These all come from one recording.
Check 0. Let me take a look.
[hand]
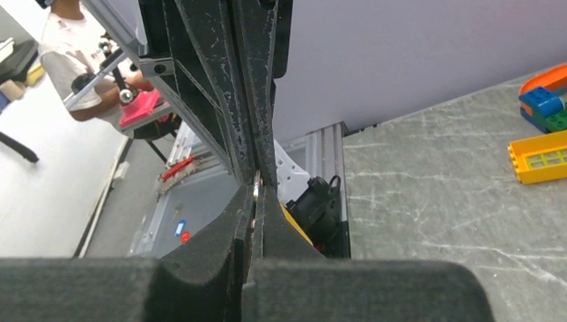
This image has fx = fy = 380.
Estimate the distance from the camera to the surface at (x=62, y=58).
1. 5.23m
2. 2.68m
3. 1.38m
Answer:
3
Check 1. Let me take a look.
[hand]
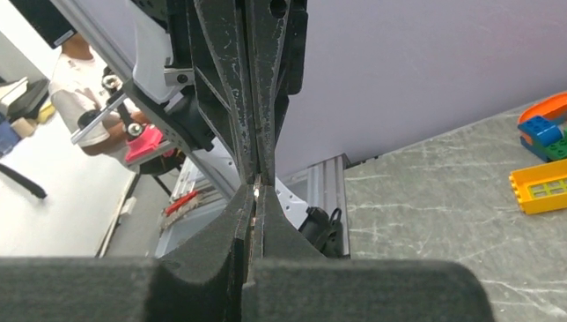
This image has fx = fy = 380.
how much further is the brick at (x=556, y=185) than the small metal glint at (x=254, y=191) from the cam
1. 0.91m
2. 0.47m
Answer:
2
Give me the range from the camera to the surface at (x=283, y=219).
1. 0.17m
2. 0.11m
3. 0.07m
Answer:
2
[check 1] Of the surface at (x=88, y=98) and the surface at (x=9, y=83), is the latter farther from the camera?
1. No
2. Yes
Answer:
2
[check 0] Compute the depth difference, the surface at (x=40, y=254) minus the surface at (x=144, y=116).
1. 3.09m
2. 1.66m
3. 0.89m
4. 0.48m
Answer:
3
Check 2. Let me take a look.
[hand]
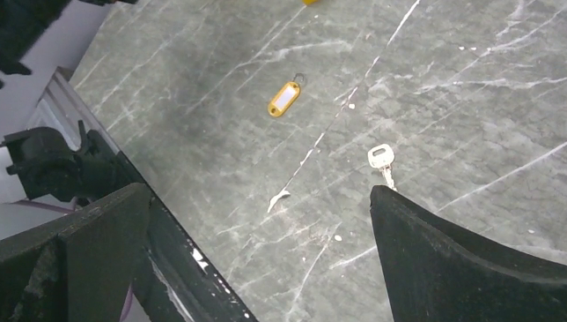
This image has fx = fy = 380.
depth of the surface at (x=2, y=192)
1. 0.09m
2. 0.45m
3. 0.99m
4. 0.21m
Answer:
2
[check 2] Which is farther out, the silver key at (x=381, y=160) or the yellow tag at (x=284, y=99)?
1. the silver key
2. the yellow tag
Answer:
2
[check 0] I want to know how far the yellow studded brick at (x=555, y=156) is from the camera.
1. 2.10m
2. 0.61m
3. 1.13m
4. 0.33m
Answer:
2
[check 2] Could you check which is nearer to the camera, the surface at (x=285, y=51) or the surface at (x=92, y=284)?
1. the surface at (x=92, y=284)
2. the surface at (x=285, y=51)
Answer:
1
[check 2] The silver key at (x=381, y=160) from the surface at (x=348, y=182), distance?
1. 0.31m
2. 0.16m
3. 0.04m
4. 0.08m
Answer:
3
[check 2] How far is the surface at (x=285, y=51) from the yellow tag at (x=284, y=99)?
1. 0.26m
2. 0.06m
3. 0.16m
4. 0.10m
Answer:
2
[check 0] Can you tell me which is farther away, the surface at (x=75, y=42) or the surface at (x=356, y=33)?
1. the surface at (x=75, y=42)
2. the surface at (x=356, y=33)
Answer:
1
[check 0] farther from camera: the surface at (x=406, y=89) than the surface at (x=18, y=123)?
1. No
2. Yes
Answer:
1
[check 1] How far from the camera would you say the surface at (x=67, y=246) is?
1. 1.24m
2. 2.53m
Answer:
2
